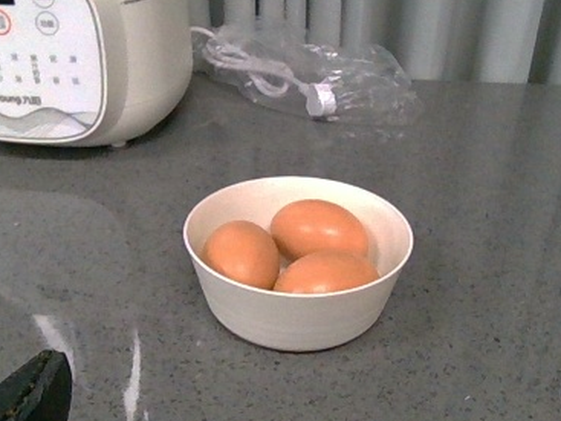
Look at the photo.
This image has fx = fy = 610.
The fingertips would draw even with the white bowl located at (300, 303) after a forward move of 15 cm.
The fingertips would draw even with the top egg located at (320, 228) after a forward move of 22 cm.
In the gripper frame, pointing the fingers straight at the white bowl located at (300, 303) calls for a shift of 1 cm to the right and 10 cm down.
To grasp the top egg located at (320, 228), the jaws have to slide right.
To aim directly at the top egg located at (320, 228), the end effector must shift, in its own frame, down.
